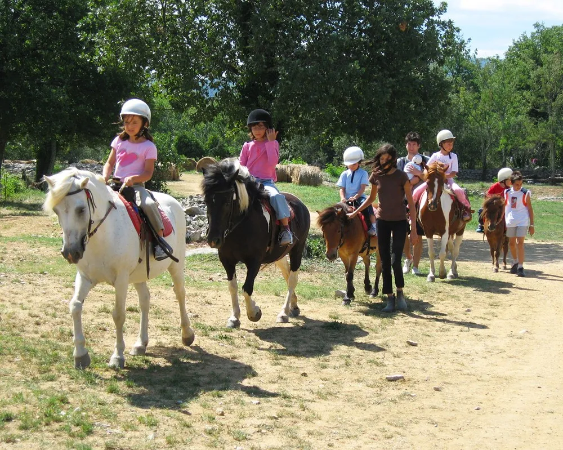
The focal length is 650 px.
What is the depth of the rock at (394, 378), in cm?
646.9
